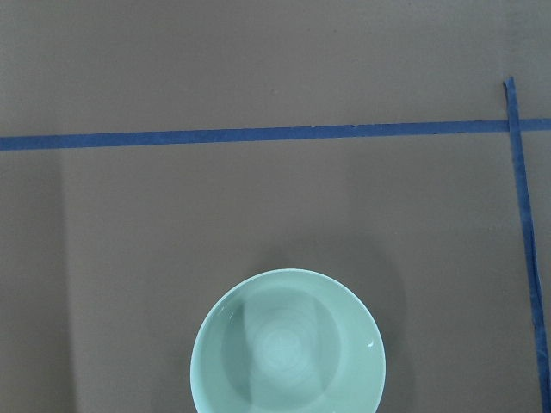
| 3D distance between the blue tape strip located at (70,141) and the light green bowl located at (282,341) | 21 cm |
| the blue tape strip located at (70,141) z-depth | 28 cm |
